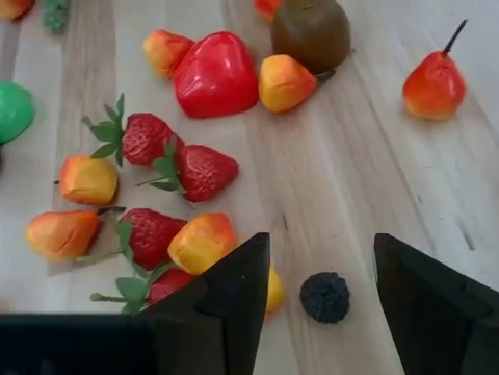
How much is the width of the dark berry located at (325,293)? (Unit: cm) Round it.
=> 2
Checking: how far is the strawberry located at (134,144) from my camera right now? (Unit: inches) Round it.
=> 8
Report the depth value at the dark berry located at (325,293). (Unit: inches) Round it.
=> 6
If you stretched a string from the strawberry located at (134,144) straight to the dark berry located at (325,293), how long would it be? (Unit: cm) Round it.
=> 13
